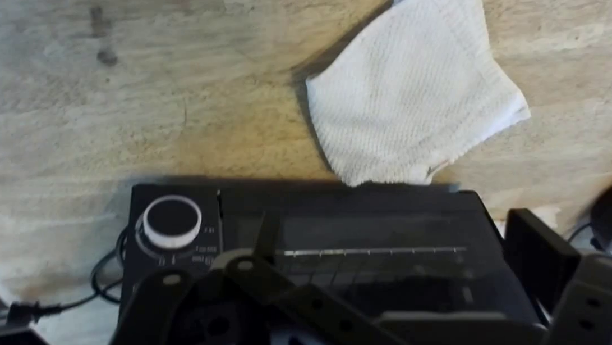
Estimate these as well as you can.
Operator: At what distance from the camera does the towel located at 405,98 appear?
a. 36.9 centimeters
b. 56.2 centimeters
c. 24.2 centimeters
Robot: a
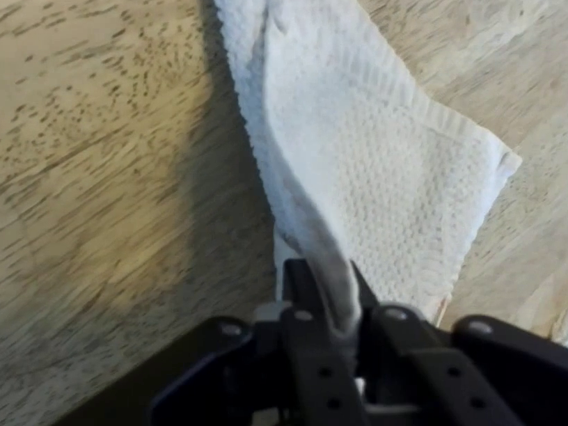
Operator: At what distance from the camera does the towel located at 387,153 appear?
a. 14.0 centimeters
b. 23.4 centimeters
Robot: b
